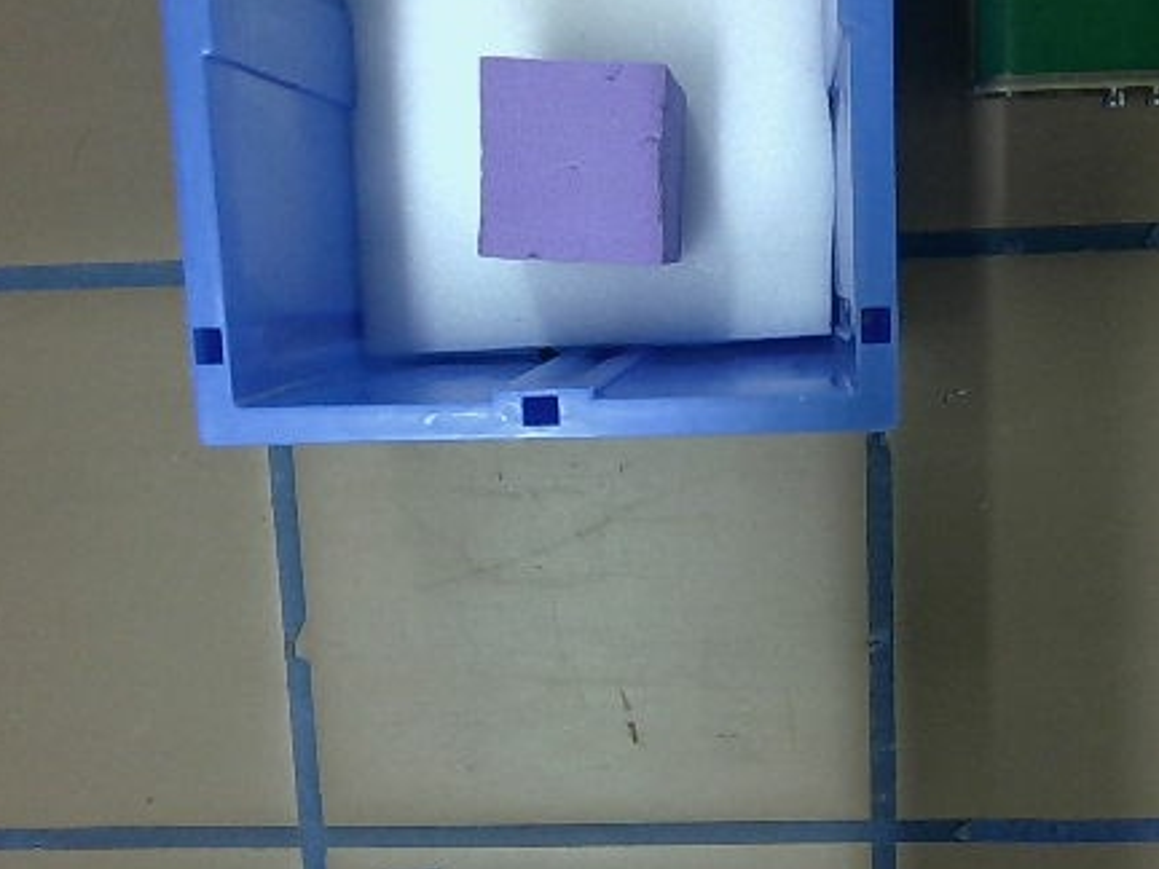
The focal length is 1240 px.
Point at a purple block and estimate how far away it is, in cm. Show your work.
Position in the image: (578, 162)
Endpoints: (580, 261), (583, 60)
Apparent size = √((583 − 580)² + (261 − 60)²) = 201 px
True size ≈ 6.0 cm
Distance from the camera = focal length × true size ÷ apparent size = 1240 × 6.0 ÷ 201 = 37.0 cm
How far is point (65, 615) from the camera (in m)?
0.518
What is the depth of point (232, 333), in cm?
35.1
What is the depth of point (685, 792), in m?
0.513
